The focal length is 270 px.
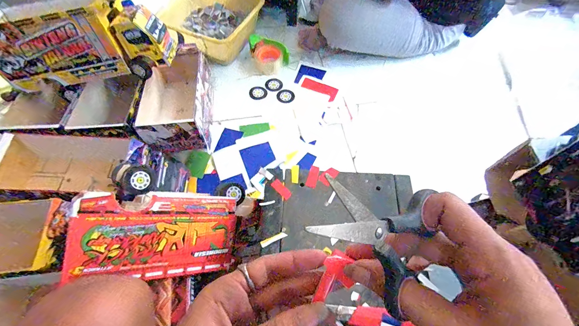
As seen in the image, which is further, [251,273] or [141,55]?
[141,55]

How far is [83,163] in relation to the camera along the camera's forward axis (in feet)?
2.081

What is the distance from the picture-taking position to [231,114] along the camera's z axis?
805 mm

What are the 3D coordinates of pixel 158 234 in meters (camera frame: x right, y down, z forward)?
(-0.214, 0.118, 0.440)

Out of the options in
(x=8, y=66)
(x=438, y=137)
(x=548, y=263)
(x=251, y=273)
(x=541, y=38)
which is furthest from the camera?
(x=541, y=38)

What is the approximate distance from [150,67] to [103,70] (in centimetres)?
10.5

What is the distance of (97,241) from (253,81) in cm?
62.0

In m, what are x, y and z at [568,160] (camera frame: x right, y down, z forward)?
(0.346, -0.004, 0.333)

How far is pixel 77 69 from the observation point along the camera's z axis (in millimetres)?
572

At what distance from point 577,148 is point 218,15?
3.108ft

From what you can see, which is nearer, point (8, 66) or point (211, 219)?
point (211, 219)

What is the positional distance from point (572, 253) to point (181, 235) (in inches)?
22.49

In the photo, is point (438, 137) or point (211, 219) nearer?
point (211, 219)

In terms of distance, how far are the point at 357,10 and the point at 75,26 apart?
0.685 m

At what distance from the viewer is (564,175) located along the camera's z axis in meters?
0.340

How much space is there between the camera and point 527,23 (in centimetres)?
86.4

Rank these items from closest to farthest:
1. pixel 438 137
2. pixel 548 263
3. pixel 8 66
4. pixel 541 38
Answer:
pixel 548 263 → pixel 8 66 → pixel 438 137 → pixel 541 38

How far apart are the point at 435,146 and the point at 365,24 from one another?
1.340 feet

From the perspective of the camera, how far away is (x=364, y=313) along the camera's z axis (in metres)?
0.391

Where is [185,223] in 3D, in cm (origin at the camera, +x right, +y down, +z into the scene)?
(-18.1, 10.5, 46.7)

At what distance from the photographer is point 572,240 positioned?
1.144 feet

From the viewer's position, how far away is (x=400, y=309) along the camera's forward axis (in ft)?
0.516

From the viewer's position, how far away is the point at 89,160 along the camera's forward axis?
639 mm
